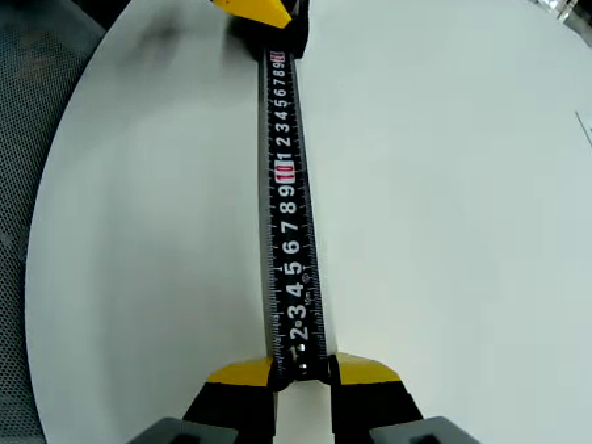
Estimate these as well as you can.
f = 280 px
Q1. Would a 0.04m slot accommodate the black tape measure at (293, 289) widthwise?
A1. yes

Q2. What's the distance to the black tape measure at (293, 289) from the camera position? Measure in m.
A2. ~0.122m

